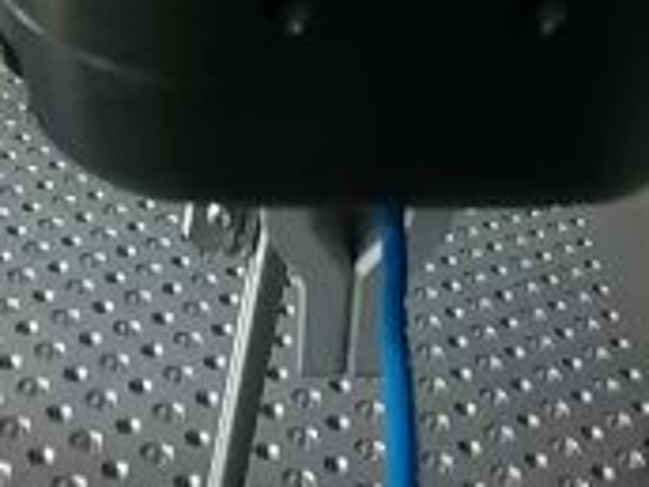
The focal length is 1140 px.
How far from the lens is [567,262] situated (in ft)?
1.539

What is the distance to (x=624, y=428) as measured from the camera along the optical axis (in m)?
0.371

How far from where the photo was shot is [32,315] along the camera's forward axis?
361 millimetres

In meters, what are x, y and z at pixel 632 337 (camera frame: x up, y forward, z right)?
(-0.035, 0.423, 0.112)

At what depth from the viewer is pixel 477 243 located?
467 millimetres

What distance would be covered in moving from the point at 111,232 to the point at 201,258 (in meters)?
0.036

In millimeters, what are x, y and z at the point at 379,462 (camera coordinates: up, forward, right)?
(-63, 328, 16)

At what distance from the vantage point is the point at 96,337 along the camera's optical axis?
35.8 cm

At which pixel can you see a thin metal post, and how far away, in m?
[228, 466], 0.234 m

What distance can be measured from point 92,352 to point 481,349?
133mm

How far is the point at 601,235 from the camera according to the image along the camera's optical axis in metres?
0.498

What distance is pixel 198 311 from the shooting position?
386 millimetres

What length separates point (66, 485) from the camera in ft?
0.971
